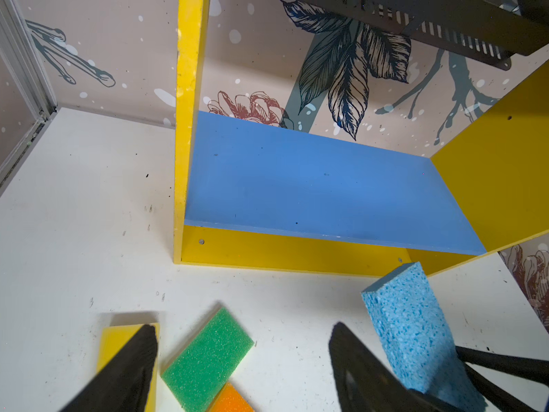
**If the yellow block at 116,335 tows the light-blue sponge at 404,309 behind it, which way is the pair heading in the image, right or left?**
Left.

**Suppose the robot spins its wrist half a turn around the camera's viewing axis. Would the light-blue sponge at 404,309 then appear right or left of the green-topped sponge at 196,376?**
Left.

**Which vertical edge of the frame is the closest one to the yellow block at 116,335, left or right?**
Left.

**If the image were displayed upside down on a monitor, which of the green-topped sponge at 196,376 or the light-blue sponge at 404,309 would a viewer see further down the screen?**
The light-blue sponge.

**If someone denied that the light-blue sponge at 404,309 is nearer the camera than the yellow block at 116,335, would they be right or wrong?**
Wrong.

